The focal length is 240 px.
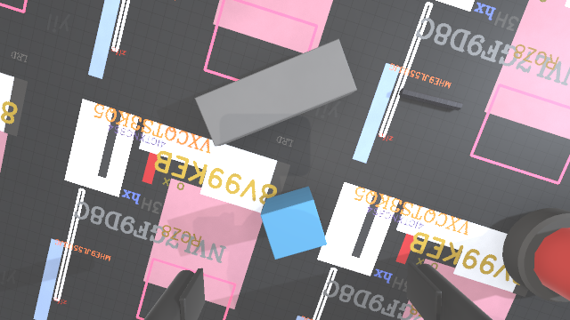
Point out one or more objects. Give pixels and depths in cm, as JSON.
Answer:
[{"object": "block", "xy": [292, 223], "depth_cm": 19.6}]

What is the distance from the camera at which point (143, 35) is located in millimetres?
235

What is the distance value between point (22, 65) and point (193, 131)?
0.182m

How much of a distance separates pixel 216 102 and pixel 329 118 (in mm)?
108

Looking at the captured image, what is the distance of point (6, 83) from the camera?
24.3 centimetres

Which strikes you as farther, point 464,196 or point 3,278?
point 3,278

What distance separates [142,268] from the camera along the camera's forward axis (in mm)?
260

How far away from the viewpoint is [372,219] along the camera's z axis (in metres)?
0.249

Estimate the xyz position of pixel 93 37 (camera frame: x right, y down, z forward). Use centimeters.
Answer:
(-18.9, -12.0, 23.7)

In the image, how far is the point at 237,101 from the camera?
0.215 meters

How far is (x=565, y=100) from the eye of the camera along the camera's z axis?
0.233 m

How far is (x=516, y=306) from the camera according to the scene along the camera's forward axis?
0.254m

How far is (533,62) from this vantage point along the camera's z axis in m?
0.230

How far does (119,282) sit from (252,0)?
32.4cm

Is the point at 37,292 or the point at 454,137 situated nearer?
the point at 454,137

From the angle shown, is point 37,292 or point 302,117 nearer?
point 302,117

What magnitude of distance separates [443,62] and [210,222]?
281 millimetres

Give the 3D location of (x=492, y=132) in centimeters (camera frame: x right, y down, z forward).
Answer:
(20.4, -2.8, 23.7)
